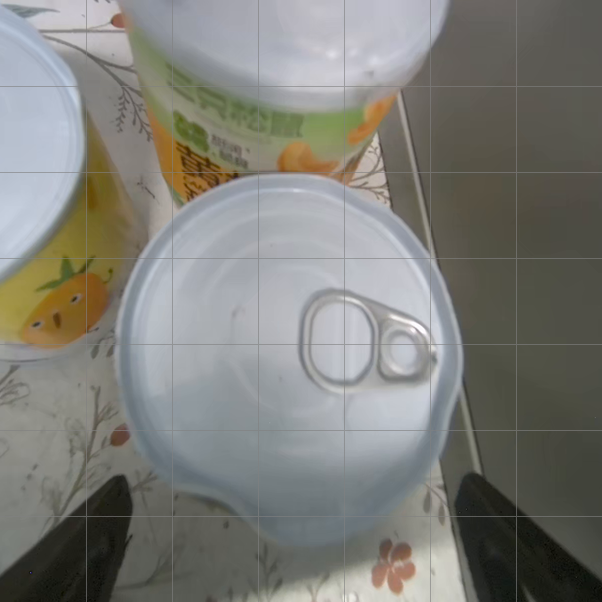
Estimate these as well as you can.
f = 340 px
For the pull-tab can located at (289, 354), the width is 8 cm.
